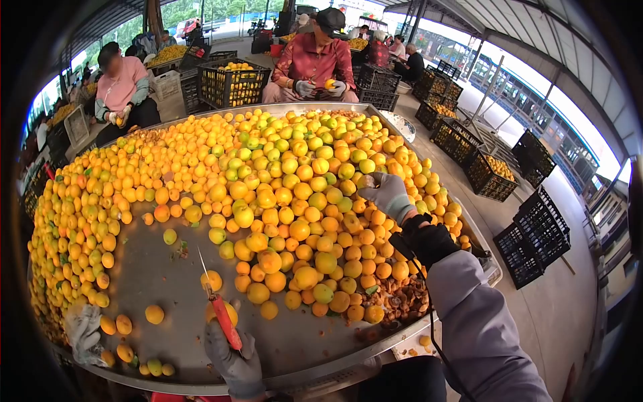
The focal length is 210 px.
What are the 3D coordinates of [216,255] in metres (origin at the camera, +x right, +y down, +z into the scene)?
(-0.290, 0.121, 0.457)

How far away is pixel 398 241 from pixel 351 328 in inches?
8.92

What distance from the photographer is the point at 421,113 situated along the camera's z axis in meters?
2.190

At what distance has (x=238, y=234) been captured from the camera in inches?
20.99

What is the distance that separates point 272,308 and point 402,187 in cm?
37.9

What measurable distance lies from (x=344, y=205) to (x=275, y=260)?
252mm

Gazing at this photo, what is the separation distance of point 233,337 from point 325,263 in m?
0.269

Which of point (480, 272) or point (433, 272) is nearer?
point (480, 272)

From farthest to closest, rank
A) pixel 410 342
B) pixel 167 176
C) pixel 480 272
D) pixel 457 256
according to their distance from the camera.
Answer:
1. pixel 410 342
2. pixel 167 176
3. pixel 457 256
4. pixel 480 272

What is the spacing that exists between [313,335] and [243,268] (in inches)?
8.73

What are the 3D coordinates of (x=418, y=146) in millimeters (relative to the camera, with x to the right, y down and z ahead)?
(852, -595, 1812)

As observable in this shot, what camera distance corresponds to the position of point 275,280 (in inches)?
16.80

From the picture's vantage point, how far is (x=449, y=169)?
1640mm

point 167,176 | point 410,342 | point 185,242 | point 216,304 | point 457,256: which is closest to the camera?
point 216,304

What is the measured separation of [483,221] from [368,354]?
1.482 m

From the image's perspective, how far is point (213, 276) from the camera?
38.8 centimetres

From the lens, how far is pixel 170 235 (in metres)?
0.431

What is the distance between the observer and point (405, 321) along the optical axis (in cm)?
43.8

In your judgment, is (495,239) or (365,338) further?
(495,239)

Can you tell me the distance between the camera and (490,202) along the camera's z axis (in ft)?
4.859

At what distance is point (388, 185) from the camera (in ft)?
1.380

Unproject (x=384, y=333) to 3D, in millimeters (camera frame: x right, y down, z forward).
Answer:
(129, 299, 412)

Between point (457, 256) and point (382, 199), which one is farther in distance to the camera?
point (382, 199)
